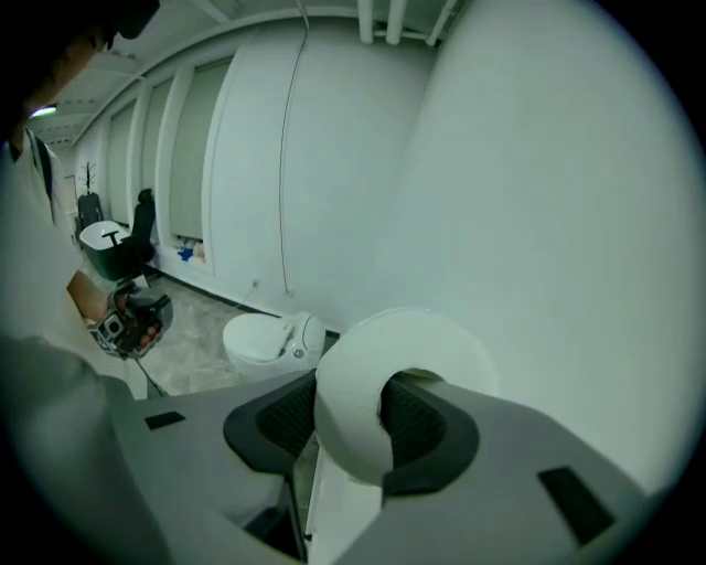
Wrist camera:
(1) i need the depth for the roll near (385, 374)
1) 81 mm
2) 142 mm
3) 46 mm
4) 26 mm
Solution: 1
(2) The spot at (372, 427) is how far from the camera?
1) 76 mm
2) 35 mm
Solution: 1
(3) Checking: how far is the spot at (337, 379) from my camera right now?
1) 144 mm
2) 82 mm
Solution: 2
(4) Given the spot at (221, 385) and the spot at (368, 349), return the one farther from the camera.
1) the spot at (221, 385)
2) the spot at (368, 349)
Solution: 1
